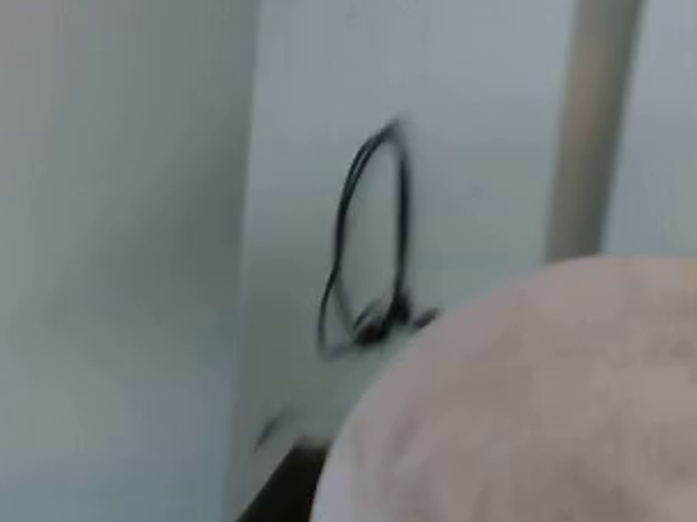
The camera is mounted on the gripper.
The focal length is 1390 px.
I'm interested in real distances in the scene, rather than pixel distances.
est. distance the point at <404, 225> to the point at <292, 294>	8.3 inches.
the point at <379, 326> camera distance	33.2 inches.
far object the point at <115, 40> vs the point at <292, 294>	The point at <115, 40>.
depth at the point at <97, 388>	53.8 inches.
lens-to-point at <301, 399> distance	38.8 inches.
